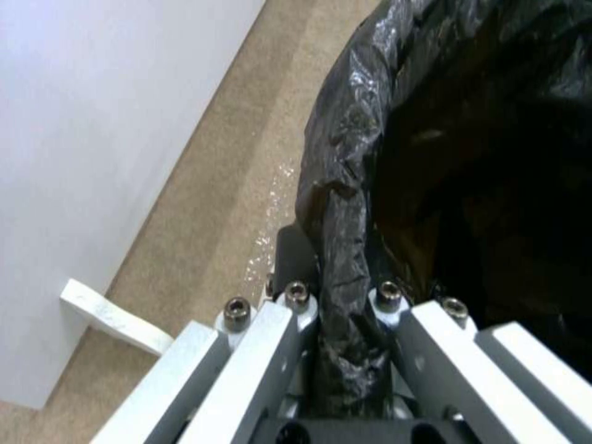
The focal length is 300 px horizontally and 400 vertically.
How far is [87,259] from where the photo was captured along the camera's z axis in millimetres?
456

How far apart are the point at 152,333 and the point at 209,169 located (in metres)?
0.286

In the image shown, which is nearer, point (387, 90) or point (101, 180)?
point (387, 90)

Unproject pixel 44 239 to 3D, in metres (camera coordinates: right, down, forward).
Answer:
(-0.321, 0.018, 0.380)

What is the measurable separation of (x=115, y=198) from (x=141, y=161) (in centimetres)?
7.0

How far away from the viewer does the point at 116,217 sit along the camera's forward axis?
49.6 cm

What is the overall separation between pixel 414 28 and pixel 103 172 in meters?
0.466

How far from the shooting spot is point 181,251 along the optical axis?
57.1 cm

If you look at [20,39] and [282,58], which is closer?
[20,39]

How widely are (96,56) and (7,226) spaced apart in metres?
0.188

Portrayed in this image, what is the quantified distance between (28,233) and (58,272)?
0.223ft

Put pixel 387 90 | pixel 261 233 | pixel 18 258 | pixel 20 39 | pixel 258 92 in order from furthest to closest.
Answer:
pixel 258 92 > pixel 261 233 > pixel 18 258 > pixel 20 39 > pixel 387 90

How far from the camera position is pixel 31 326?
1.271ft

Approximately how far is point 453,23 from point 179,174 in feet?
1.972

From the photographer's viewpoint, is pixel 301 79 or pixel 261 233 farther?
pixel 301 79

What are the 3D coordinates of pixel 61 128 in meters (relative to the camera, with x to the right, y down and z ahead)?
(-0.290, -0.086, 0.368)

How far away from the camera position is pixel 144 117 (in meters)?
0.509

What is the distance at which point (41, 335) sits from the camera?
40.4 centimetres

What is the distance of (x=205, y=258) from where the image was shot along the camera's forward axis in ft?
1.862

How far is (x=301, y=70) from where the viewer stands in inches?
31.67

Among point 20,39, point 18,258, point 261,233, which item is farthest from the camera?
point 261,233

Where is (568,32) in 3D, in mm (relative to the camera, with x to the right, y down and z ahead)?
(126, -65, 139)

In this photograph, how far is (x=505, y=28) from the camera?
141 millimetres
